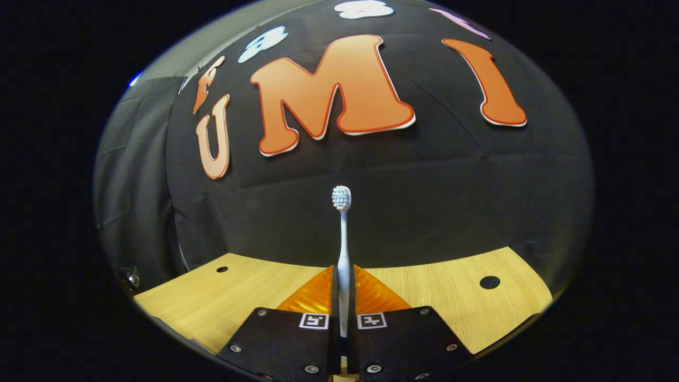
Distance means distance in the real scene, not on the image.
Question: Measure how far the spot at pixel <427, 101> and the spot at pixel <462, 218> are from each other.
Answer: It comes to 275 millimeters.

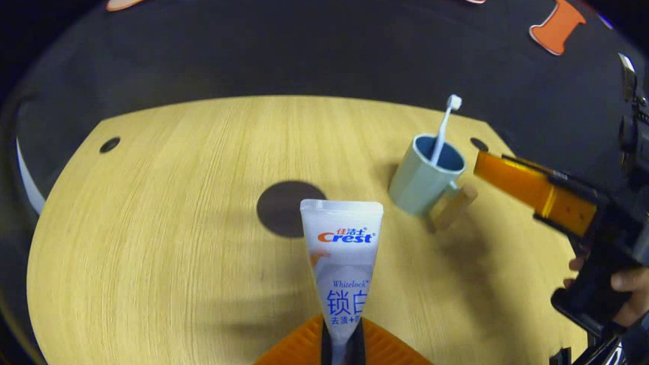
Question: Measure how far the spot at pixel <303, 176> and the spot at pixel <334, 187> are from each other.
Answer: It comes to 58 millimeters.

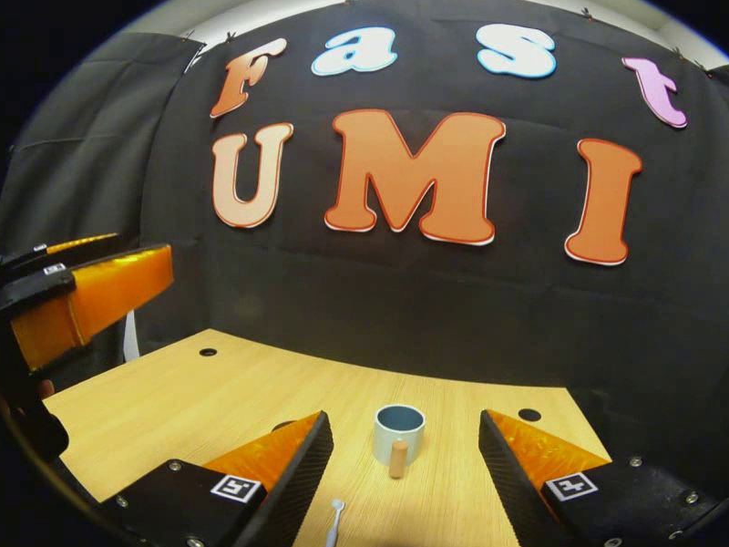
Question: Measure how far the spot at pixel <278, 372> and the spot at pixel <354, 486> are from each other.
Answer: It comes to 396 millimeters.

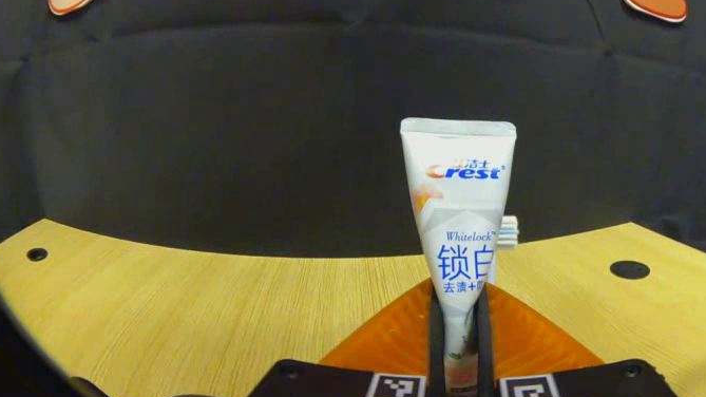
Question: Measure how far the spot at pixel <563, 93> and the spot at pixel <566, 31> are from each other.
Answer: It comes to 98 millimeters.

